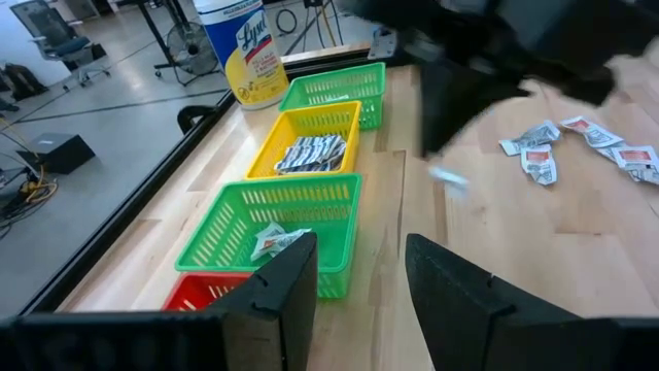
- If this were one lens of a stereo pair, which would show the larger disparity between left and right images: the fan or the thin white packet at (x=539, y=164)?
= the thin white packet
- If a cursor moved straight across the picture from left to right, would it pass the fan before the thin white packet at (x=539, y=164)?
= yes
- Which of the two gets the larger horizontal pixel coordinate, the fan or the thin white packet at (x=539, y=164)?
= the thin white packet
